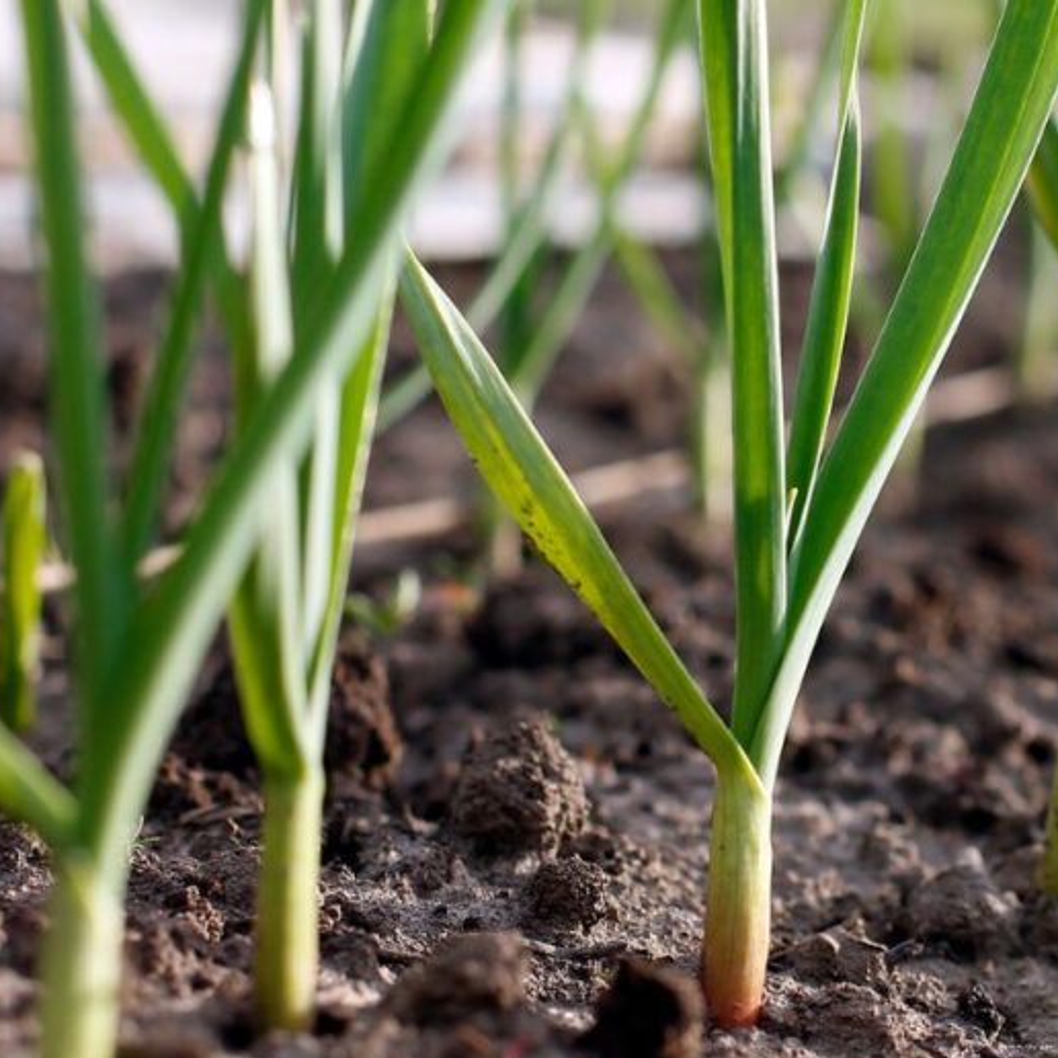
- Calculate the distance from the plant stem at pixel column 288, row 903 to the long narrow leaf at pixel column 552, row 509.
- 0.075 m
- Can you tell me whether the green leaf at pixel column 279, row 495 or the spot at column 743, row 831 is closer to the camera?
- the green leaf at pixel column 279, row 495
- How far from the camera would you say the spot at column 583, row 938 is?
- 0.561 m
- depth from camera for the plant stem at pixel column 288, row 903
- 0.476 m
